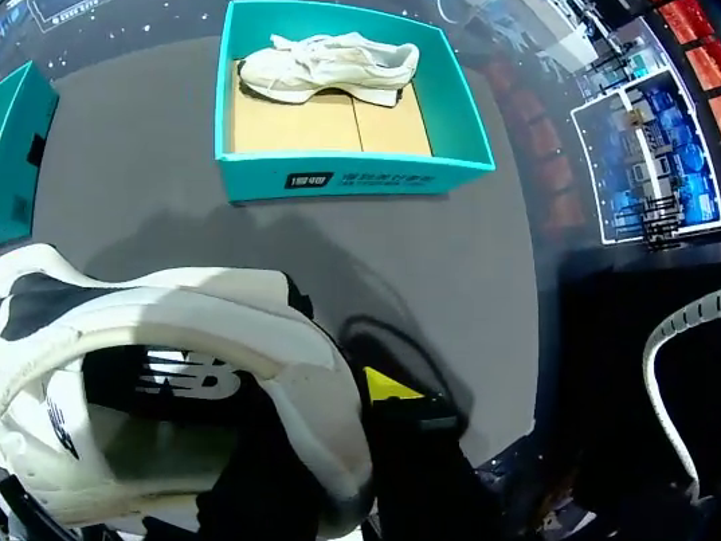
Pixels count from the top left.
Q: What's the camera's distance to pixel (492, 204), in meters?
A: 0.549 m
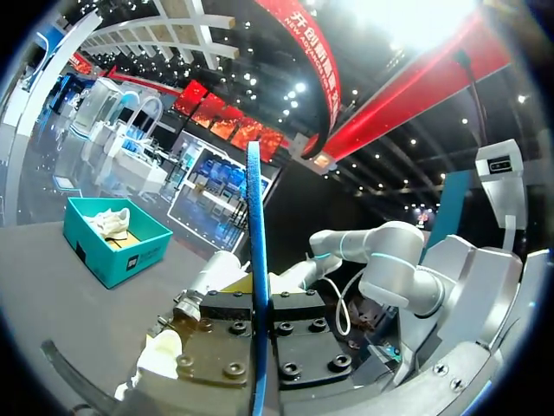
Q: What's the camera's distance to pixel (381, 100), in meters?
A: 3.405 m
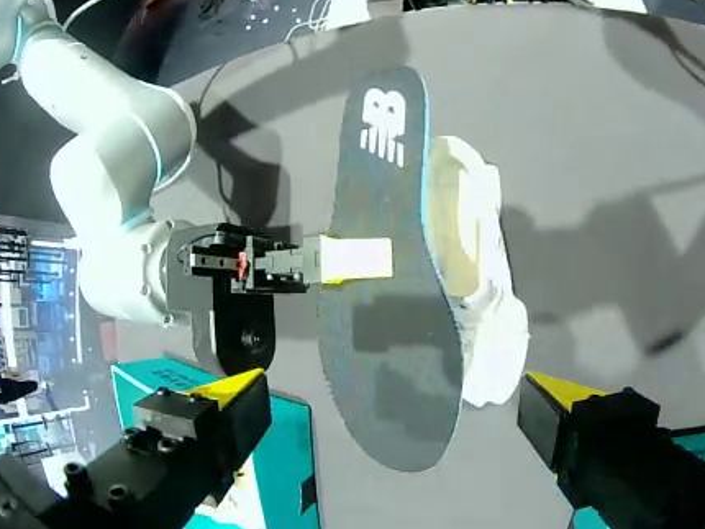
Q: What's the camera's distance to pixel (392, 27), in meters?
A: 0.450 m
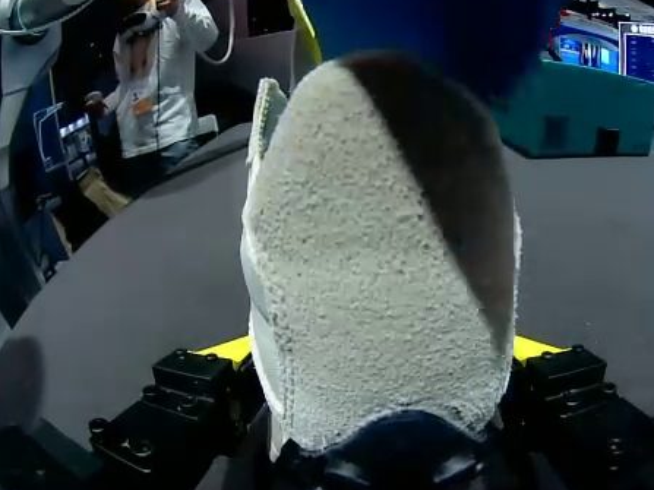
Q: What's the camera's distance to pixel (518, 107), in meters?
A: 0.351 m
